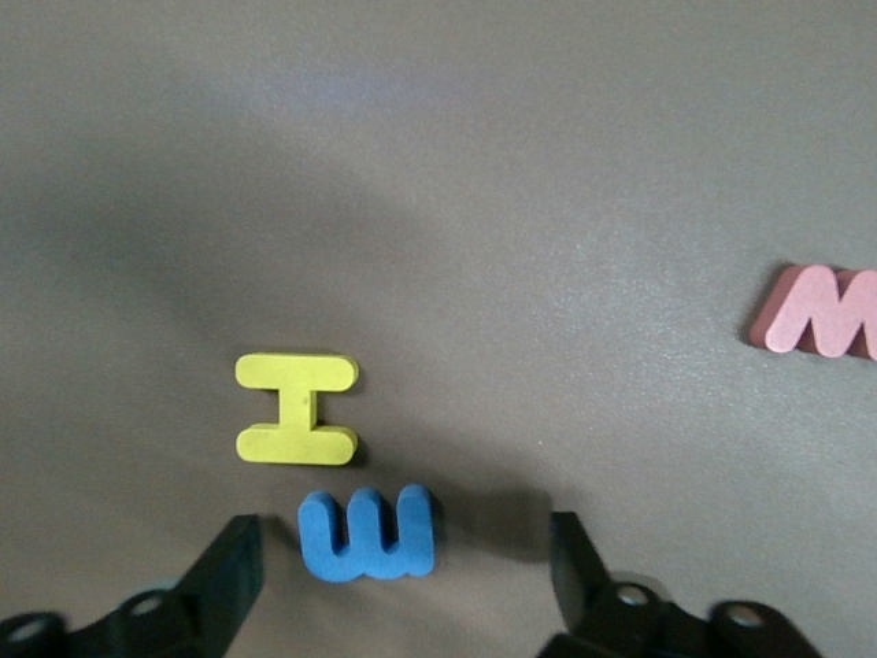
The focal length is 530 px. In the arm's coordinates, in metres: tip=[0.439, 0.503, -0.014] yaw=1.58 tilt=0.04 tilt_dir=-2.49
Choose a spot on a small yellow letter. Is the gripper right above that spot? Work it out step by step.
Small yellow letter: at (296, 376)
Spot straight below the gripper: (406, 524)
Error right in the picture ≈ -0.028 m
Error up in the picture ≈ 0.050 m
Picture right, in the arm's axes = (cos(yaw), sin(yaw)) = (cos(1.58), sin(1.58)) = (-0.009, 1.000)
Picture up, in the arm's axes = (-sin(yaw), cos(yaw)) = (-1.000, -0.009)
Move = error right × picture right + error up × picture up = -0.028 × (-0.009, 1.000) + 0.050 × (-1.000, -0.009) = (-0.050, -0.028) m
Goal = tip + move = (0.439, 0.503) + (-0.050, -0.028) = (0.389, 0.475) m
Distance to move = √((-0.050)² + (-0.028)²) = 0.057 m
Lined up (within 0.02 m)? 0.057 ≥ 0.02, so no
